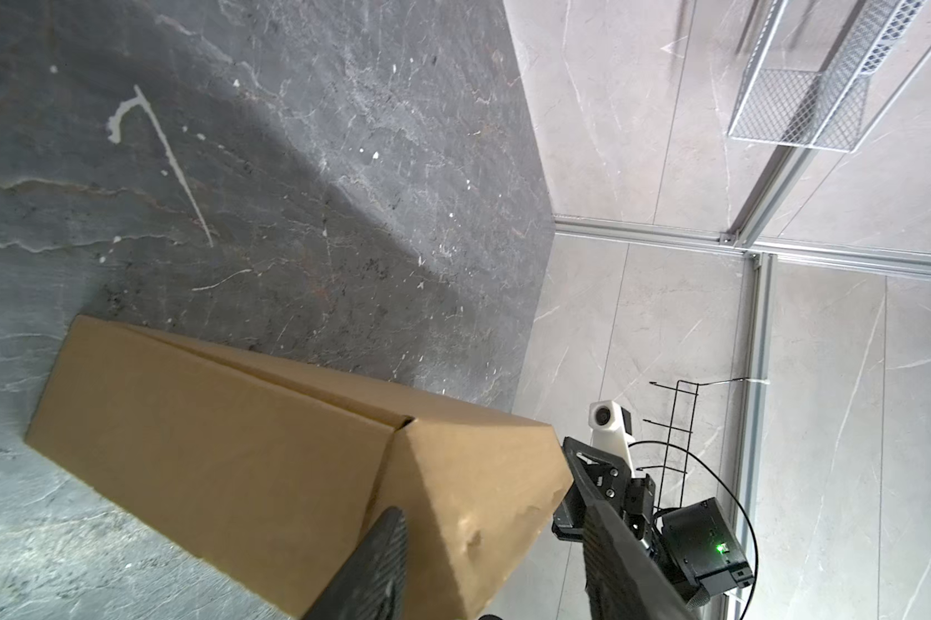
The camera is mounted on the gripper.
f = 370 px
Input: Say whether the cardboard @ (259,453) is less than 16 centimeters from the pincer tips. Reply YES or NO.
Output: YES.
